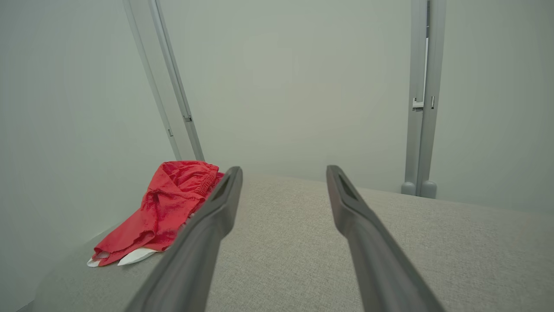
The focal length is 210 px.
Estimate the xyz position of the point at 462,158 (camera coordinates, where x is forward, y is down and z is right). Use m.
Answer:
(0.556, 0.011, 0.492)

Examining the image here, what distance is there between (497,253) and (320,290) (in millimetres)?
216

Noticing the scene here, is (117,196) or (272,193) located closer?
(272,193)

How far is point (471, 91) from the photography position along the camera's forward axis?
19.62 inches

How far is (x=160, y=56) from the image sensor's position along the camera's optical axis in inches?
35.77

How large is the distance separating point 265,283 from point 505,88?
65.0cm

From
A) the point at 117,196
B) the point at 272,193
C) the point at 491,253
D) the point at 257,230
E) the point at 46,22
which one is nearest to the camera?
the point at 491,253

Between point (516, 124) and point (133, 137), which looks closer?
point (516, 124)

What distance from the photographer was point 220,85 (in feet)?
2.86

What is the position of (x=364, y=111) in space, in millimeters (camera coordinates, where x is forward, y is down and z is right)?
(631, -129, 258)

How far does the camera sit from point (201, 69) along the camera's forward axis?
0.89 meters

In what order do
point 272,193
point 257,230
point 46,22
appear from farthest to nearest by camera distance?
point 46,22 > point 272,193 > point 257,230

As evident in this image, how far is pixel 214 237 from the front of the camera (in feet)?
0.24

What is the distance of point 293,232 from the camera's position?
33.4cm

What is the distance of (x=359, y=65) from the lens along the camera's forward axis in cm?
59.6

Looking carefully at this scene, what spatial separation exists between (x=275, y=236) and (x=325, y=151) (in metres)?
0.46

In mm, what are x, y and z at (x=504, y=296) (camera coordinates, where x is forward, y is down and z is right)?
(195, 139, 223)

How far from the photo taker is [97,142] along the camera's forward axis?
2.452ft

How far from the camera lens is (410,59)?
1.751 ft

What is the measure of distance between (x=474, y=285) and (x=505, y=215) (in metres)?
0.17

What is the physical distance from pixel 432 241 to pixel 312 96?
0.53 metres

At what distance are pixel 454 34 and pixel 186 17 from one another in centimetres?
89.0

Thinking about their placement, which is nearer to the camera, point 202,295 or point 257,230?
point 202,295
